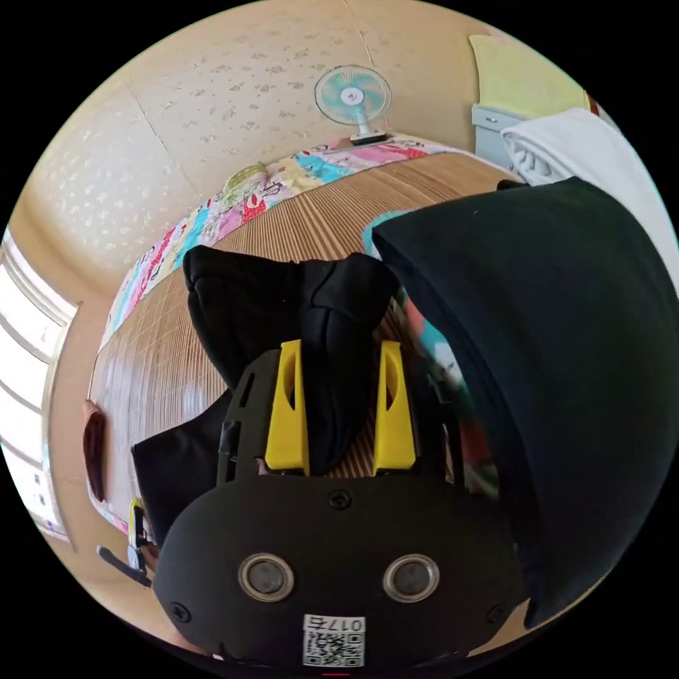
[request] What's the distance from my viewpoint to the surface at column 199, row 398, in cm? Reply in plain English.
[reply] In camera coordinates, the surface at column 199, row 398 has a depth of 29.0 centimeters.
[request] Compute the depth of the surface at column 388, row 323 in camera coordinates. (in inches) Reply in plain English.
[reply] The surface at column 388, row 323 has a depth from the camera of 10.4 inches.
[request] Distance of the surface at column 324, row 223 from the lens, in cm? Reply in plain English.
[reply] The distance between the lens and the surface at column 324, row 223 is 40.1 centimeters.
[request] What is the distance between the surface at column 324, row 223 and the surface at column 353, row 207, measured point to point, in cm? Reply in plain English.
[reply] The surface at column 324, row 223 and the surface at column 353, row 207 are 8.3 centimeters apart.
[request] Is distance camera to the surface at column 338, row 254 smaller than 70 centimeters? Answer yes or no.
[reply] Yes
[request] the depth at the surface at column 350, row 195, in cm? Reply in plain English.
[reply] The surface at column 350, row 195 has a depth from the camera of 43.2 centimeters.
